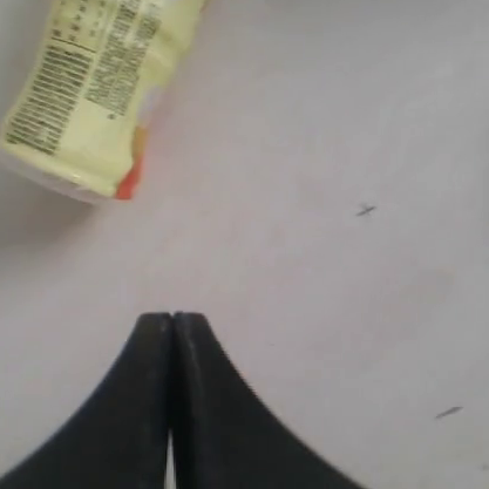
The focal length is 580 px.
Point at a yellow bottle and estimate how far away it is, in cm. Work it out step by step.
Pixel: (109, 65)
Opposite edges: (43, 31), (169, 80)
Apparent span = √((169 − 43)² + (80 − 31)²) = 135 px
Actual span ≈ 5.6 cm
Depth = focal length × actual span / apparent span = 580 × 5.6 / 135 = 24.1 cm
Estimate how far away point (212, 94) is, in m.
0.29
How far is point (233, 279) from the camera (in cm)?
29.2
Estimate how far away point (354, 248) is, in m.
0.29
